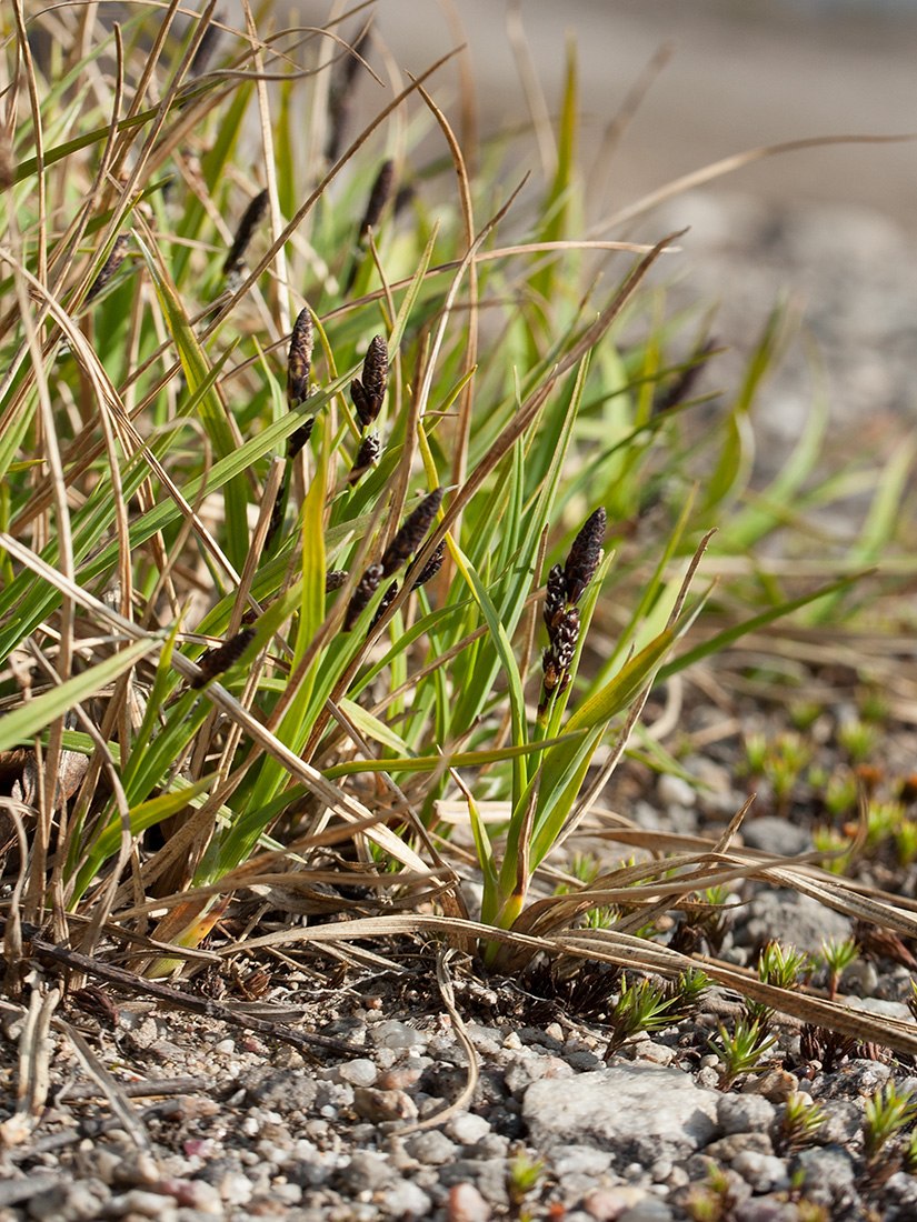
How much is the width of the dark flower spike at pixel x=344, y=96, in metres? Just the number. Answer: 0.005
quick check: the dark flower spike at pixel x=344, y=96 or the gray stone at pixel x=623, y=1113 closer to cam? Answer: gray stone
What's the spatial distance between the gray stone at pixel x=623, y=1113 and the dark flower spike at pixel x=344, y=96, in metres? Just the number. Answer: 0.205
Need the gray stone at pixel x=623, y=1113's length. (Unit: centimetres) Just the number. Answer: 2.7
